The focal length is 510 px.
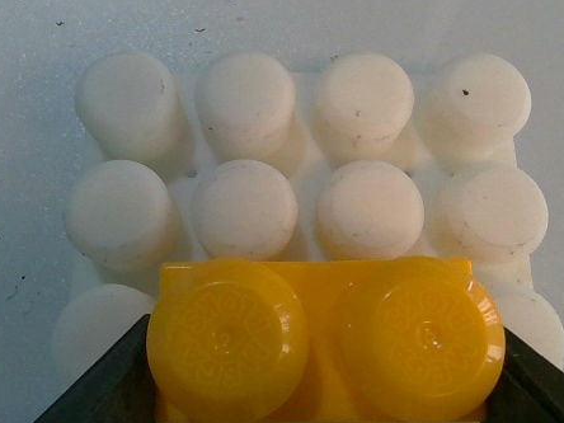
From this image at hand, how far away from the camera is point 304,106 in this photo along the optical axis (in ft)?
0.46

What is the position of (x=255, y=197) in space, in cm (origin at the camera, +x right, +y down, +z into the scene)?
(-0.6, -0.3, 11.7)

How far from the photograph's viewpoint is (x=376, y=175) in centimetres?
12.2

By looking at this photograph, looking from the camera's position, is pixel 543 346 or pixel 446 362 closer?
pixel 446 362

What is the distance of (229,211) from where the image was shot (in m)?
0.12

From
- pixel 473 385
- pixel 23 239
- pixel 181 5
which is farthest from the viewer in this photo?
pixel 181 5

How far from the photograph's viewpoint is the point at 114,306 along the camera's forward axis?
0.386 feet

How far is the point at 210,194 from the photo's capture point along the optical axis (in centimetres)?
11.7

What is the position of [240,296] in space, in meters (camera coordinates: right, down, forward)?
(-0.007, 0.014, 0.080)

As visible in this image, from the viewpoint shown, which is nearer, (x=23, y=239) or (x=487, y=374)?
(x=487, y=374)

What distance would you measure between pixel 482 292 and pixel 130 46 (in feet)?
0.42

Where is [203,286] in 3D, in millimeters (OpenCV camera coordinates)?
(-13, 12, 81)

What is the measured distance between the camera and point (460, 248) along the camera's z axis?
4.72 inches

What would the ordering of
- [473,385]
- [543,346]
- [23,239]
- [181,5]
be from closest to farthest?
1. [473,385]
2. [543,346]
3. [23,239]
4. [181,5]

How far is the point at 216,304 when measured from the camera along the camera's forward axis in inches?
3.15

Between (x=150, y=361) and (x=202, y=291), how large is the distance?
0.01 meters

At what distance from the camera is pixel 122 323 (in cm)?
11.5

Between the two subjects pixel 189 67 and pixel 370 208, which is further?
pixel 189 67

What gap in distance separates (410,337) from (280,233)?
0.04 meters

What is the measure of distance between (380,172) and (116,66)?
70 millimetres

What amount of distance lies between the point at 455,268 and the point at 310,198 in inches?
2.20

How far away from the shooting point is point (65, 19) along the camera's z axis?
161mm

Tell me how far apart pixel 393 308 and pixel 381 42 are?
108 mm
